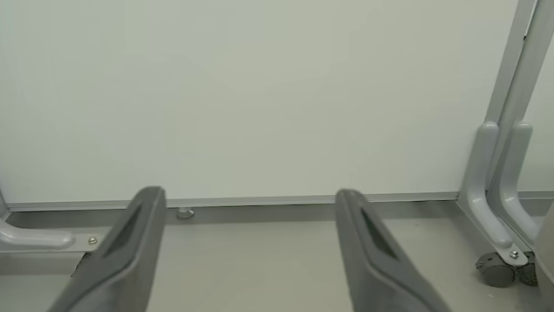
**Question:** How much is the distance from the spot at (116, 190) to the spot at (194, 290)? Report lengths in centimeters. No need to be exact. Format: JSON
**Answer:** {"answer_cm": 26}

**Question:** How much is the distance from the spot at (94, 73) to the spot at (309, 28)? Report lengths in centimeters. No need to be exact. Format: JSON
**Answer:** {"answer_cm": 37}

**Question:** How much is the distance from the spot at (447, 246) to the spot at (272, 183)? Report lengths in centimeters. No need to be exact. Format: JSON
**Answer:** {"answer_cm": 38}

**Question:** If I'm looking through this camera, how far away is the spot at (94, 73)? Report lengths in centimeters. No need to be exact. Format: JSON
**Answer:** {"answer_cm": 72}

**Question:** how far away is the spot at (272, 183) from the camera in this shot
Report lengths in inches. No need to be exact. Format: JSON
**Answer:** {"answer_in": 34}

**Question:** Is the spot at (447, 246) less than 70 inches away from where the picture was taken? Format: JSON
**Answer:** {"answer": true}

